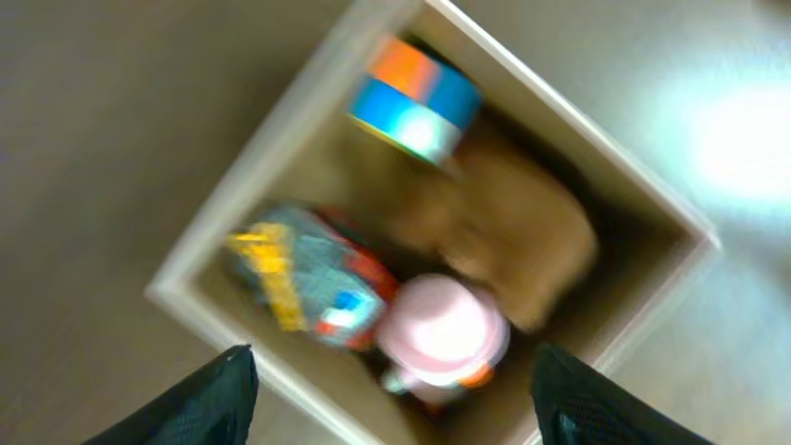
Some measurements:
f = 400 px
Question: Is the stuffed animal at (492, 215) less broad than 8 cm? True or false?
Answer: False

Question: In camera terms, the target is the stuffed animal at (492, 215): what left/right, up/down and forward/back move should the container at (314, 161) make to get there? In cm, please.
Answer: Right: 11.0 cm, down: 4.0 cm and back: 7.4 cm

